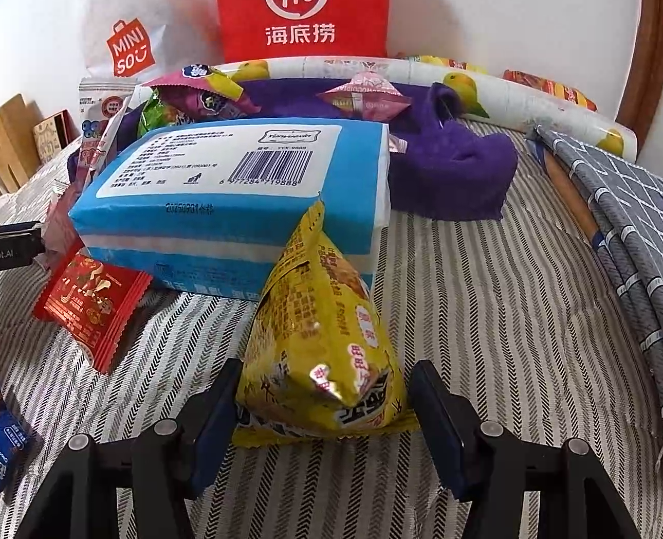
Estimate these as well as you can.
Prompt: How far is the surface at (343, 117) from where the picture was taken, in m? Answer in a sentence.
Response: The camera is separated from the surface at (343, 117) by 0.268 meters.

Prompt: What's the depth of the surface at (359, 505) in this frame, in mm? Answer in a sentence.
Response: The distance between the lens and the surface at (359, 505) is 87 millimeters.

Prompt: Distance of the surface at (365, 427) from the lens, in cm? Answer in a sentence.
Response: The estimated depth of the surface at (365, 427) from the camera is 8.6 centimeters.

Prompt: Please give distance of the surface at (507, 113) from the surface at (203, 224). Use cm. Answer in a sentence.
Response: The actual distance between the surface at (507, 113) and the surface at (203, 224) is close to 36.7 centimeters.

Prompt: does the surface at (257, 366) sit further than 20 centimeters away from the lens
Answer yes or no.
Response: No.

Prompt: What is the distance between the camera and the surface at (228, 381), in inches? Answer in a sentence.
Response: The estimated depth of the surface at (228, 381) from the camera is 3.7 inches.

